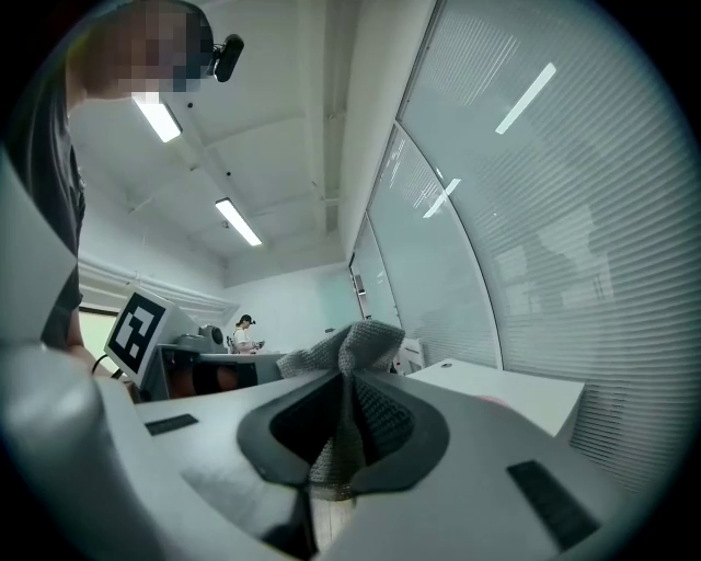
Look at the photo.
Input: Figure out whether point [409, 221] or point [254, 333] is nearer the camera. Reply in plain English.
Output: Measured from the camera, the closer of point [254, 333] and point [409, 221] is point [409, 221].
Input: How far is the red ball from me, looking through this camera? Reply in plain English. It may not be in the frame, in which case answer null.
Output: null
